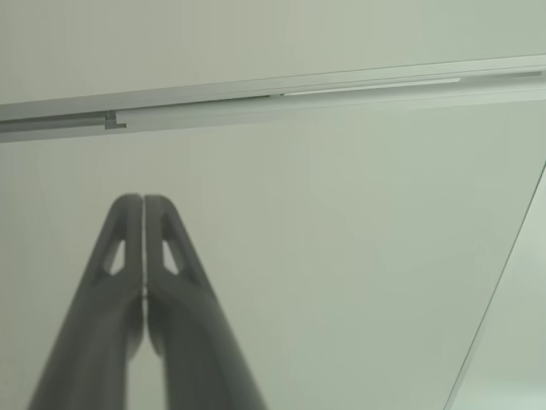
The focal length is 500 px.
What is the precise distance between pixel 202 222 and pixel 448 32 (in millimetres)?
497

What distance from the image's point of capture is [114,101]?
73.4 centimetres

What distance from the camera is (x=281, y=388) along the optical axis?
1.235 metres

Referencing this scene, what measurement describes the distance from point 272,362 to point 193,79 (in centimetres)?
70.4

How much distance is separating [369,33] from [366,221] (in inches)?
14.28

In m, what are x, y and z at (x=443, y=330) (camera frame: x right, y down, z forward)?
(0.370, 0.279, 1.246)

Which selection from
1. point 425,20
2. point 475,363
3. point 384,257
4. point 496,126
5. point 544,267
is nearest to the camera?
point 425,20

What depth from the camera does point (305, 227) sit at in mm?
979

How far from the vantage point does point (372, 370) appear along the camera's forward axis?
50.13 inches

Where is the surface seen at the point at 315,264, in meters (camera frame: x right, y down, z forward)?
(0.079, 0.117, 1.037)

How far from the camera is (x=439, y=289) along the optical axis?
1162mm

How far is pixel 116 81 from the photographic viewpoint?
0.718 metres

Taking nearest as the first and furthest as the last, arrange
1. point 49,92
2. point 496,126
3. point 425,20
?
point 49,92, point 425,20, point 496,126

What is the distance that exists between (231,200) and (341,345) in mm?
488

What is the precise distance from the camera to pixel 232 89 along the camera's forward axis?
0.781 metres

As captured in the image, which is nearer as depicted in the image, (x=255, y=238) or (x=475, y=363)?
(x=255, y=238)

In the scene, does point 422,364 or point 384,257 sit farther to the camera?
point 422,364

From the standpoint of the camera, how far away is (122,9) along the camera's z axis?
25.93 inches

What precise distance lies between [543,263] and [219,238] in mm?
701

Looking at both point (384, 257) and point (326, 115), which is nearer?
point (326, 115)

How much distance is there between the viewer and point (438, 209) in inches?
40.68

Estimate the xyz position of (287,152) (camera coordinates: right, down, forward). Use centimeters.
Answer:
(2.3, -9.0, 87.5)

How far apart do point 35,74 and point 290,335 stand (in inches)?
30.20
